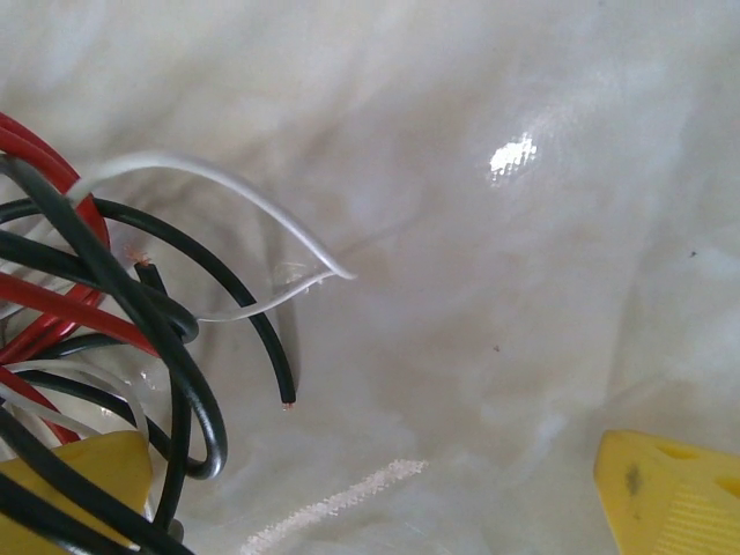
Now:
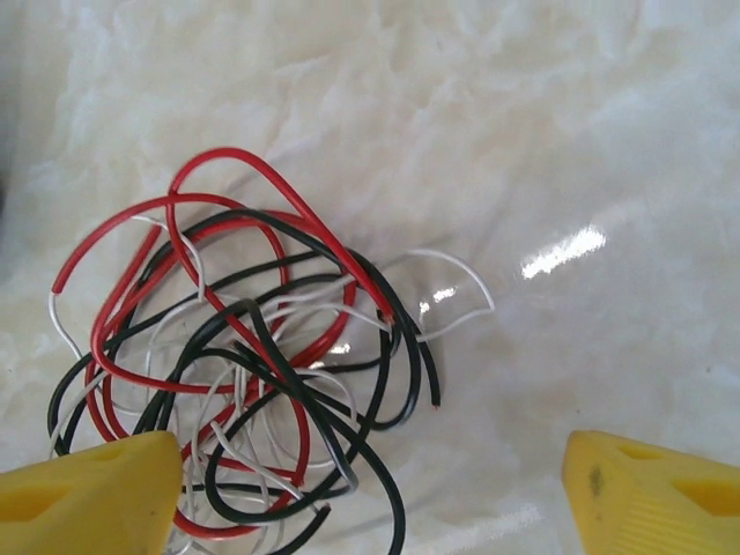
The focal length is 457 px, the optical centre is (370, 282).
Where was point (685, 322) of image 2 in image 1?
[654, 180]
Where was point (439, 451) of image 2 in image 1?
[295, 441]
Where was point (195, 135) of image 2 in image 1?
out of view
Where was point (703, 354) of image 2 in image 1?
[684, 230]
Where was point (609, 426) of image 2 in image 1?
[547, 365]
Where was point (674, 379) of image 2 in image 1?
[641, 278]
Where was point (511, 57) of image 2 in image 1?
out of view
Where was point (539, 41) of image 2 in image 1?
out of view
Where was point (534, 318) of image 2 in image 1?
[413, 208]
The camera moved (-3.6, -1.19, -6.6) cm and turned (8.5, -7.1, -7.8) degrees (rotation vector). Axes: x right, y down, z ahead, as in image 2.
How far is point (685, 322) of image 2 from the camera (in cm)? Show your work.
Same point in image 1: (654, 180)
Lens distortion: small
With the camera's turn undone = (654, 180) rotated by (-8.5, 7.1, 7.8) degrees = (741, 289)
Shift in x = 741 − 685 = 56 px
Pixels from centre = 741 − 370 = 371 px
Depth = (focal length × move right − pixels from centre × move ahead) / shift = (457 × (-3.6) − 371 × (-6.6)) / 56 = (-1645.2 − (-2448.6)) / 56 = 803.4 / 56 = 14.3 cm
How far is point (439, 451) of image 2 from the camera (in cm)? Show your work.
Same point in image 1: (295, 441)
Lens distortion: small
With the camera's turn undone = (295, 441) rotated by (-8.5, 7.1, 7.8) degrees = (323, 510)
Shift in x = 323 − 439 = -116 px
Pixels from centre = 323 − 370 = -47 px
Depth = (focal length × move right − pixels from centre × move ahead) / shift = (457 × (-3.6) − (-47) × (-6.6)) / (-116) = (-1645.2 − 310.2) / (-116) = -1955.4 / (-116) = 16.9 cm
